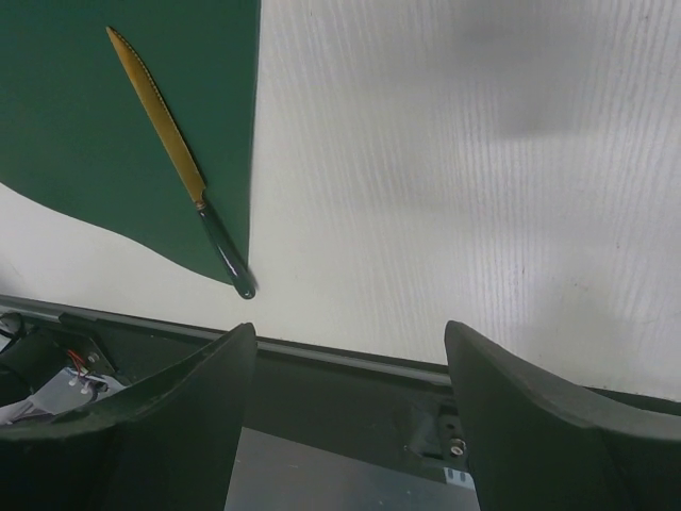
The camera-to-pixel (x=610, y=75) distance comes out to 0.16 metres.
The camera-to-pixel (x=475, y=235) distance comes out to 0.22 metres.
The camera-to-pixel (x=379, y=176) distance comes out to 0.22 metres.
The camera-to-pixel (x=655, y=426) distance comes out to 0.07 metres.
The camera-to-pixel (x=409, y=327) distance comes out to 0.28 metres.
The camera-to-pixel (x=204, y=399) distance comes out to 0.10 metres.
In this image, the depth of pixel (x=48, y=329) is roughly 0.51 metres.
